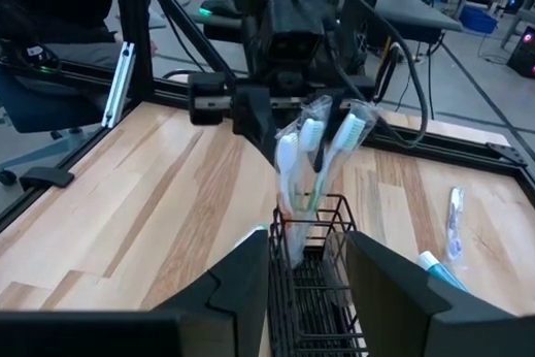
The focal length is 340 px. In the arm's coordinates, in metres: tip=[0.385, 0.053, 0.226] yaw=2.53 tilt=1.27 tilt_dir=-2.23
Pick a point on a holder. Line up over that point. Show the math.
Holder: at (313, 269)
Going straight down, the gripper lands: below the image
Error right in the image ≈ 0.064 m
Error up in the image ≈ 0.170 m
Image right, in the arm's axes = (cos(yaw), sin(yaw)) = (cos(2.53), sin(2.53)) = (-0.819, 0.574)
Image up, in the arm's axes = (-sin(yaw), cos(yaw)) = (-0.574, -0.819)
Move = error right * image right + error up * image up = 0.064 * (-0.819, 0.574) + 0.170 * (-0.574, -0.819) = (-0.150, -0.102) m
Goal = tip + move = (0.385, 0.053) + (-0.150, -0.102) = (0.235, -0.049) m
Distance to move = sqrt((-0.150)^2 + (-0.102)^2) = 0.181 m
Lined up before the move (within 0.02 m)? 0.181 >= 0.02, so no
